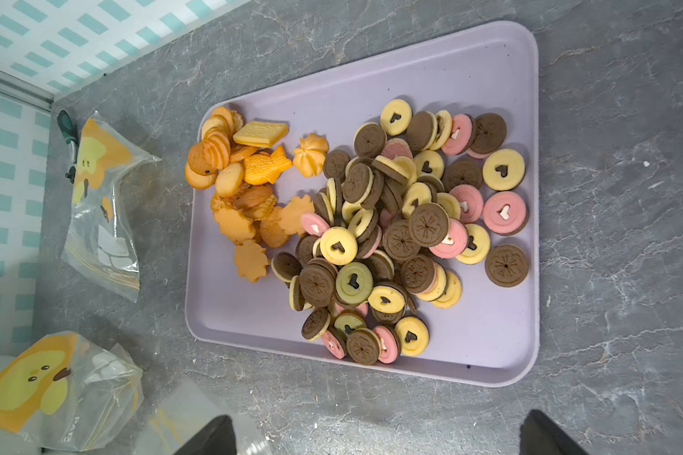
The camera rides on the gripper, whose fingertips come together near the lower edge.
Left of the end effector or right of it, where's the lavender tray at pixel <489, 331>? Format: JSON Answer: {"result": "right"}
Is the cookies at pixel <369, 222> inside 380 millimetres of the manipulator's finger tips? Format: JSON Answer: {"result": true}
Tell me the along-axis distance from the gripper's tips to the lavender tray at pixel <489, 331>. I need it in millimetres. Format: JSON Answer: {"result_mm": 137}
